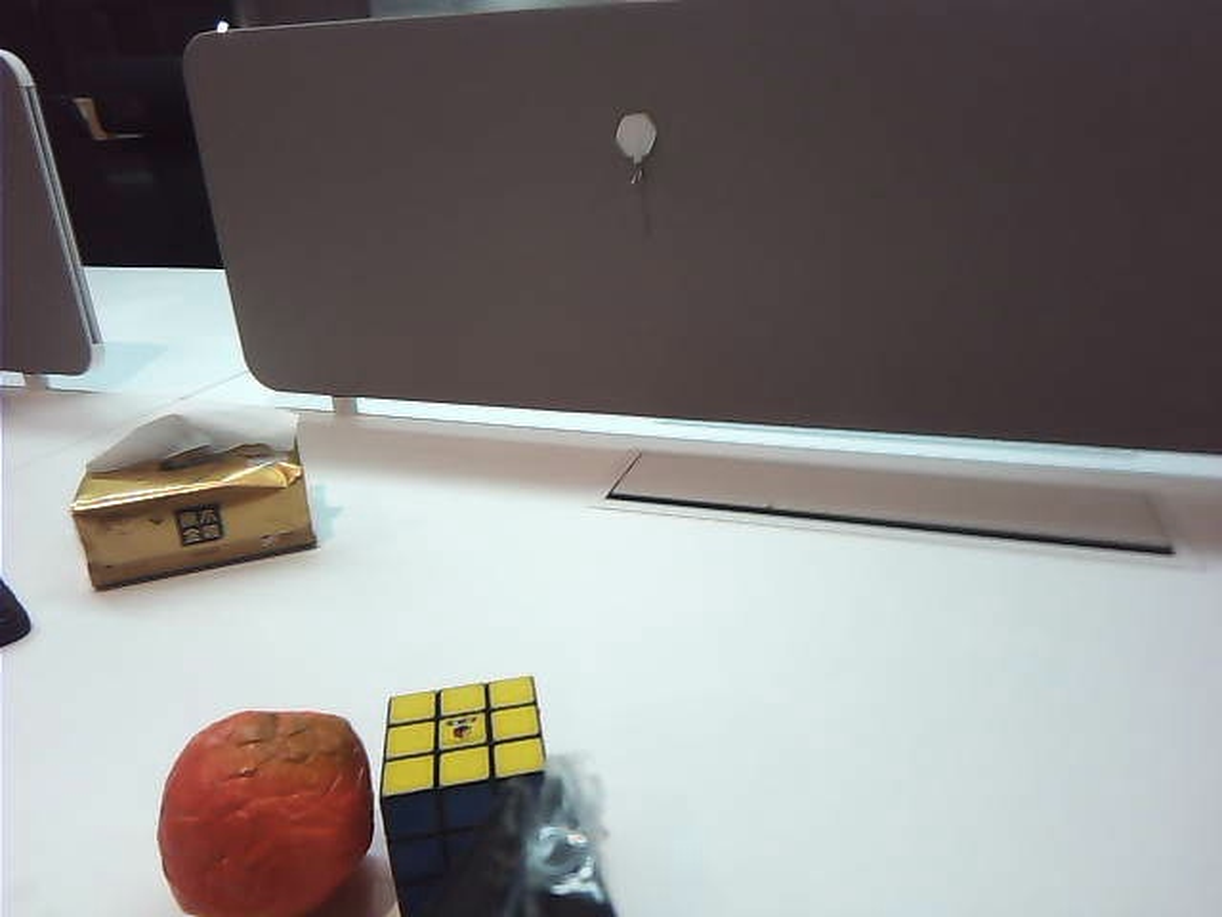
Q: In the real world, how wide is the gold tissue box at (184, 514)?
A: Maybe 7.6 centimetres.
